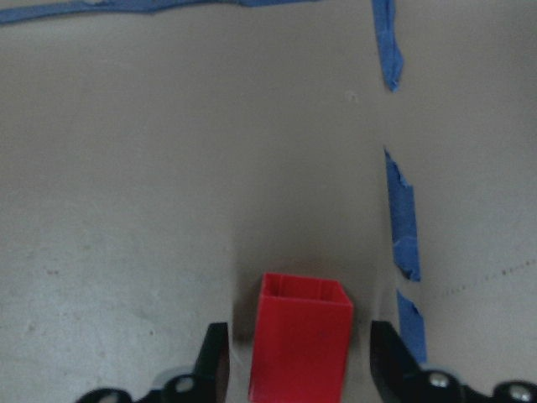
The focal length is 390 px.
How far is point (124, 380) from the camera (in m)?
0.164
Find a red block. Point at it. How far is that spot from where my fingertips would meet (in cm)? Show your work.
Where the fingertips would meet: at (298, 342), depth ≈ 16.0 cm
Red block: at (304, 312), depth ≈ 12.7 cm
Forward = object depth − fingertip depth = 12.7 − 16.0 = -3.3 cm
Right of the fingertips ≈ 0.0 cm
Down from the fingertips ≈ -2.2 cm
Total distance = √(forward² + right² + down²) = √((-3.3)² + 0.0² + (-2.2)²) = 4.0 cm
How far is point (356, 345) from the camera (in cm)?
16.1
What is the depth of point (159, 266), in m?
0.161
